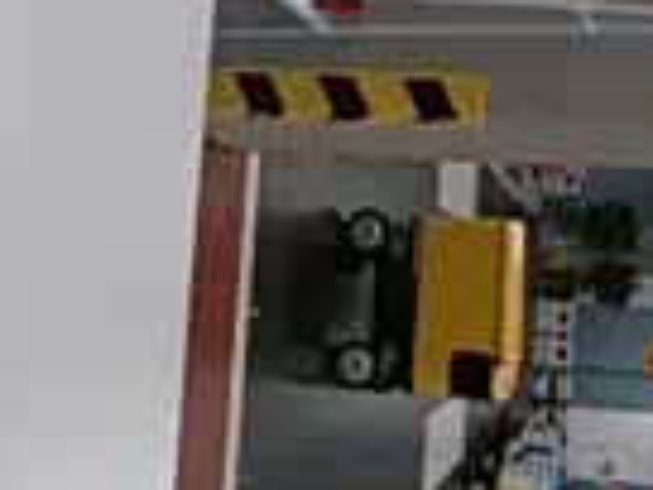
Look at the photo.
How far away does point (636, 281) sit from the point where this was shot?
Roughly 1404.7cm

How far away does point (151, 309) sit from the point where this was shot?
Roughly 59.7cm

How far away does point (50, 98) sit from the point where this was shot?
Roughly 47.4cm

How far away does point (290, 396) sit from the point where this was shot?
Roughly 376.2cm

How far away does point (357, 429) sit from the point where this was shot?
Roughly 481.0cm

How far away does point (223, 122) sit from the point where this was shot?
Roughly 247.4cm

